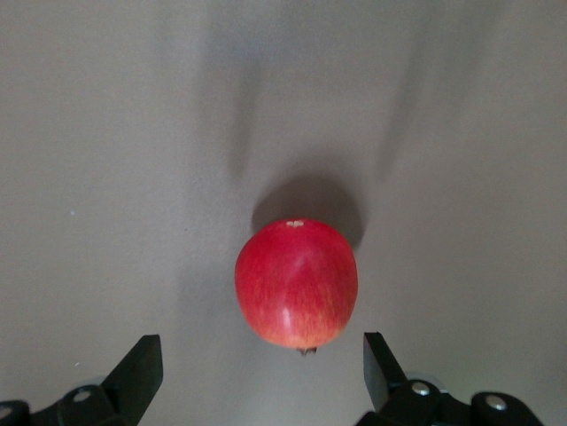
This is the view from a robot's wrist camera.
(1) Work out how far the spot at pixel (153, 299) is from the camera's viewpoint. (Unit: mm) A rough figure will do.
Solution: 262
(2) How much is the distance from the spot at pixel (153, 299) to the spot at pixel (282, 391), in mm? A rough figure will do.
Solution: 143
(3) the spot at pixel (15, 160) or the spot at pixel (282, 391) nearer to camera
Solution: spot at pixel (15, 160)
